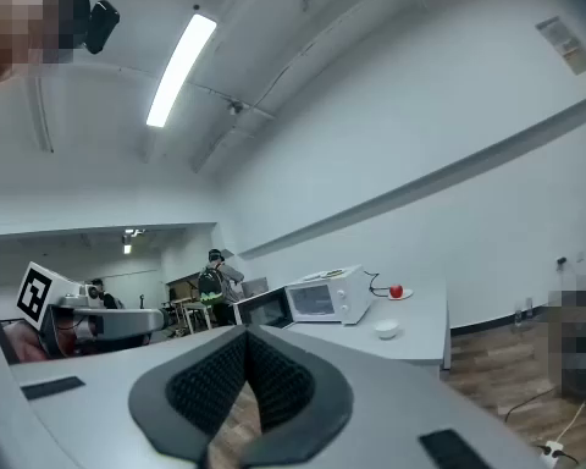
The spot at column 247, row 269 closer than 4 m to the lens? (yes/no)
yes
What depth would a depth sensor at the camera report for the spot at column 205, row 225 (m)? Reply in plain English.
It's about 3.09 m away.
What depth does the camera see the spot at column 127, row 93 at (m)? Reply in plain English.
About 1.29 m.
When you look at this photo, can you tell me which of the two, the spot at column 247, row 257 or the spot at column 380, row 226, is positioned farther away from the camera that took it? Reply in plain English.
The spot at column 247, row 257, by depth.
